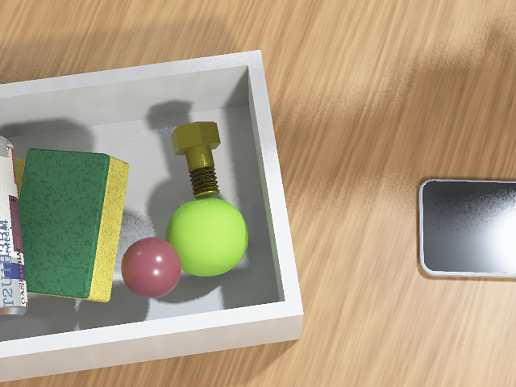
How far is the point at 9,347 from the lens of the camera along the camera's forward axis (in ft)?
2.663

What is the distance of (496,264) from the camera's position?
0.900m

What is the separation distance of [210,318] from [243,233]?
0.258 feet

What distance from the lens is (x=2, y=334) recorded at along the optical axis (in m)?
0.888

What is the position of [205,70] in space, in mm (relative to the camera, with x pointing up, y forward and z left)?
(89, 880, 38)

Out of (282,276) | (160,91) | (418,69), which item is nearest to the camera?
(282,276)

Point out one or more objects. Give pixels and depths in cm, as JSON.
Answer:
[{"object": "bolt", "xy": [198, 155], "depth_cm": 86.8}]

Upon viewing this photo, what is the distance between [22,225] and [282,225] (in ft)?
0.597

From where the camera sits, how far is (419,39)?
0.971 meters

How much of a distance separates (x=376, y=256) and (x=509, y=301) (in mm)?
103

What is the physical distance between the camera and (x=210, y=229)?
2.796 feet

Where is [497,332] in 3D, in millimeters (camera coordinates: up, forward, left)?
(-102, 891, -176)

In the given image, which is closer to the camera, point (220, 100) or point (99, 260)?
point (99, 260)

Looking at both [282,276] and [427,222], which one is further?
[427,222]

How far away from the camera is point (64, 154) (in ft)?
2.772

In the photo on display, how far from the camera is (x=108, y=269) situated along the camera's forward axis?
0.846m

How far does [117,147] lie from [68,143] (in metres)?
0.038

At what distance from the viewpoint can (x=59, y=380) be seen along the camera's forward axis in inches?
34.63
